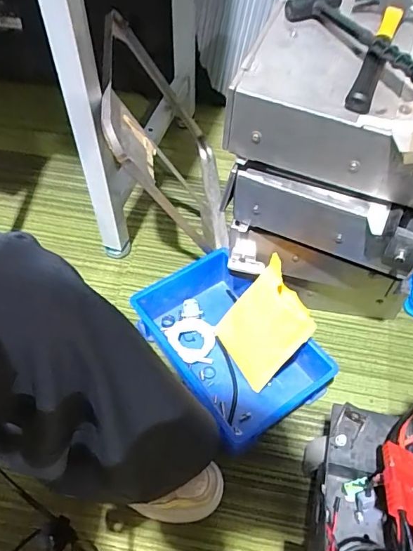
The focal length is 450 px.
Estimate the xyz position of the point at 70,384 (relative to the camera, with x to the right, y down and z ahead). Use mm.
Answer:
(-94, 76, 313)

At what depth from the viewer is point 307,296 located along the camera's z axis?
0.809 m

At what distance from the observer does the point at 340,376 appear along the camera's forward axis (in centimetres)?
75.9

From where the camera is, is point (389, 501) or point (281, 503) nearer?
point (389, 501)

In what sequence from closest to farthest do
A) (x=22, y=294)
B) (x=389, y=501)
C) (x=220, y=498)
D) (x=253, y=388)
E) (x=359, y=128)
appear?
(x=22, y=294) < (x=389, y=501) < (x=359, y=128) < (x=220, y=498) < (x=253, y=388)

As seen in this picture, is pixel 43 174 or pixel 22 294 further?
pixel 43 174

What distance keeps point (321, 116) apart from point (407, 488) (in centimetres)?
39.7

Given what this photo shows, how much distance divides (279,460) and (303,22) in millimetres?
624

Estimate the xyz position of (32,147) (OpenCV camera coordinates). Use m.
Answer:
(-0.451, -0.331, 1.229)

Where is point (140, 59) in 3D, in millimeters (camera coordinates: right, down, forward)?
(-133, -434, 960)

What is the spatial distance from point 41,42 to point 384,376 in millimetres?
1205

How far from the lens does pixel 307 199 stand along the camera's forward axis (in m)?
0.587

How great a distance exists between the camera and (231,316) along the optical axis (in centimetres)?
77.8

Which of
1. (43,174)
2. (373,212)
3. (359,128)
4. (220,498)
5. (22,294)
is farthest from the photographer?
(43,174)

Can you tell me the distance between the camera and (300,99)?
0.511m

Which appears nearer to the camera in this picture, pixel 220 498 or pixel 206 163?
pixel 220 498

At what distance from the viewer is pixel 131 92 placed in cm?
133.8

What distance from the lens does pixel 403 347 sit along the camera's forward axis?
2.611ft

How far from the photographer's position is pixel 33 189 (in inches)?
43.50

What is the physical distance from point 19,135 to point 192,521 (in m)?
1.066

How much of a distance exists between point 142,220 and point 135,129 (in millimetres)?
279

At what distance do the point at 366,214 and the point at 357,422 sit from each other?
0.255 meters

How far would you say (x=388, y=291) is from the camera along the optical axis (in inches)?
28.00
